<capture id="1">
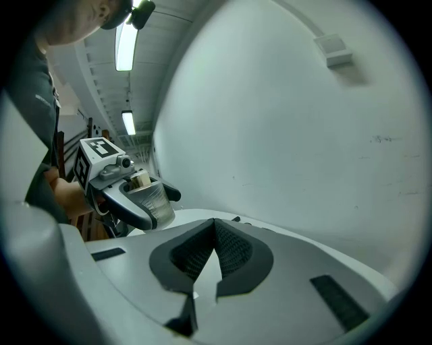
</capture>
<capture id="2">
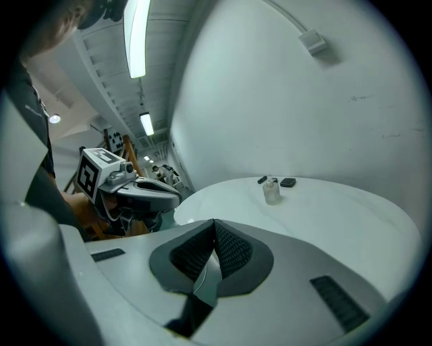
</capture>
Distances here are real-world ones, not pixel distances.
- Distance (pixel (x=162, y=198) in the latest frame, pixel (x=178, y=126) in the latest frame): 2223 mm.
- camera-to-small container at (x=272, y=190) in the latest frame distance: 378 mm.
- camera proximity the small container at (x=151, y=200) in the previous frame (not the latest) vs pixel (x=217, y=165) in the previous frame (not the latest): The small container at (x=151, y=200) in the previous frame (not the latest).
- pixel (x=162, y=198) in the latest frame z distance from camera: 151 mm.
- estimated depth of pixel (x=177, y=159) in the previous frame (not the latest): 1178 mm.
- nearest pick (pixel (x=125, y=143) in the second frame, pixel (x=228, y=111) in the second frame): Pixel (x=228, y=111) in the second frame.
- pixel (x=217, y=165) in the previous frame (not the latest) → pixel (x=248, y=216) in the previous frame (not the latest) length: 344 mm.
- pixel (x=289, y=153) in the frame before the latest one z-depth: 298 mm.
